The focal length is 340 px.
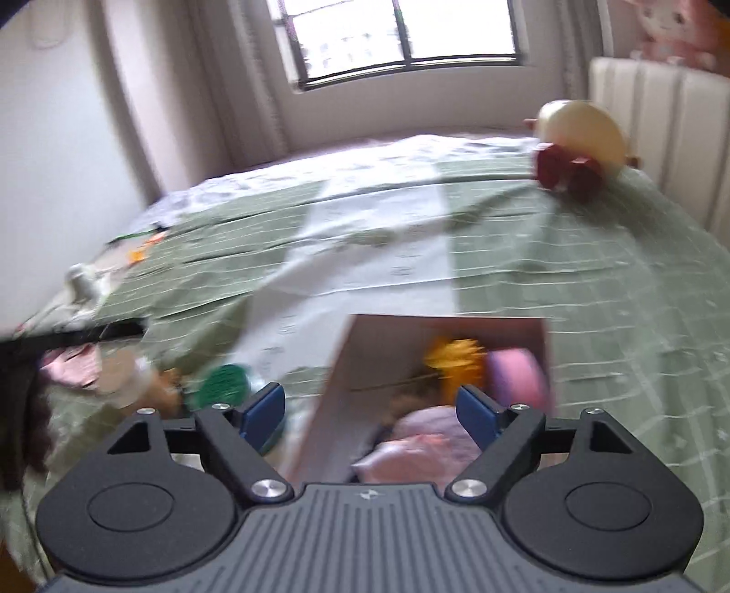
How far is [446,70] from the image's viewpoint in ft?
5.139

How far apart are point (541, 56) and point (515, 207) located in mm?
1572

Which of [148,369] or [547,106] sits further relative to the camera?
[547,106]

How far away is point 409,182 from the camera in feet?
2.566

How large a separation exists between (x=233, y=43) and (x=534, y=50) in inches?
70.24

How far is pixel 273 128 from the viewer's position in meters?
1.895

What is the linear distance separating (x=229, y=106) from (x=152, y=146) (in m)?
0.656

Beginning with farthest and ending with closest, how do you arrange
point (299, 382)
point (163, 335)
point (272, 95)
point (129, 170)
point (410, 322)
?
1. point (272, 95)
2. point (129, 170)
3. point (163, 335)
4. point (299, 382)
5. point (410, 322)

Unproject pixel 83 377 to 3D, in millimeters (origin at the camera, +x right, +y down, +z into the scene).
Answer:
(-529, 128, 455)

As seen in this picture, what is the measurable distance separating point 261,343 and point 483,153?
82.6 cm

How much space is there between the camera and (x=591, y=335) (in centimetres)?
33.5

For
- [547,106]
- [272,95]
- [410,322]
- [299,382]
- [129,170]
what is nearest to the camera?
[410,322]

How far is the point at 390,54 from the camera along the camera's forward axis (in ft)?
5.281

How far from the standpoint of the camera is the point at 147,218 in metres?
1.232

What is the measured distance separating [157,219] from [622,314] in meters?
1.479

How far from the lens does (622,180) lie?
60.2cm

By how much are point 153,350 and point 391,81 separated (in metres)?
1.910

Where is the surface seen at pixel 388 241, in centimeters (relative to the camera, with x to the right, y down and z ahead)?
(3.2, -11.3, 57.0)

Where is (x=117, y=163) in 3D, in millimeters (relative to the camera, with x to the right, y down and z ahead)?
(-1287, -740, 1272)

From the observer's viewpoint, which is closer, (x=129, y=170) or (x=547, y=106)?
(x=547, y=106)

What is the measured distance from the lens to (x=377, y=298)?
0.471 metres

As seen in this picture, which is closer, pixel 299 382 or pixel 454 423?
pixel 454 423

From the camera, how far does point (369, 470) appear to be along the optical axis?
0.228 meters
